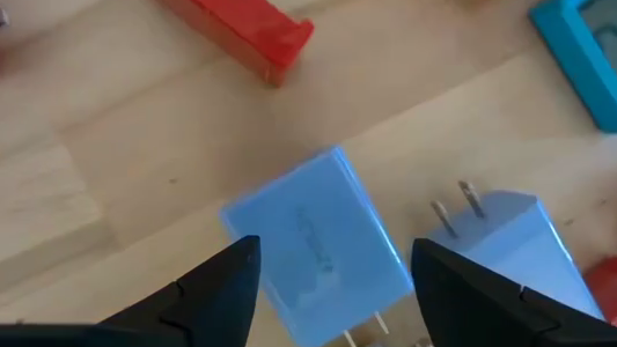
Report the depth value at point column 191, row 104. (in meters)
Its depth is about 0.138 m.
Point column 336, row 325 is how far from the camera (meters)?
0.123 m, roughly.
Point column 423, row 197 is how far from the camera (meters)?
Depth: 0.154 m.
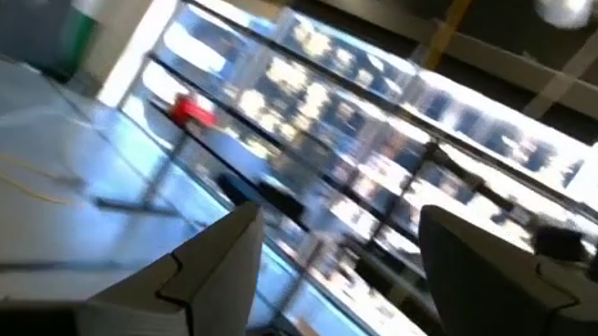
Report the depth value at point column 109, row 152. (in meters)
Its depth is about 3.770 m.
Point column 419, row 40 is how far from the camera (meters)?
3.446 m, roughly.
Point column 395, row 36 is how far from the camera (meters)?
Depth: 3.707 m.
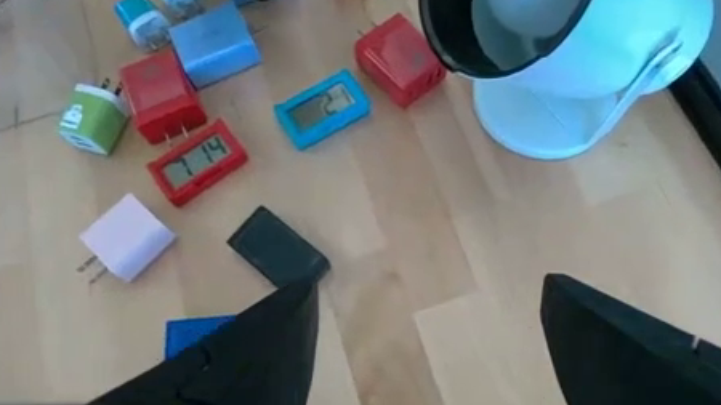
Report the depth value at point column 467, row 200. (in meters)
Its depth is about 0.361 m.
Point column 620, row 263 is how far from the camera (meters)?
0.335 m, roughly.
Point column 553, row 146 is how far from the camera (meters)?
Depth: 0.362 m.
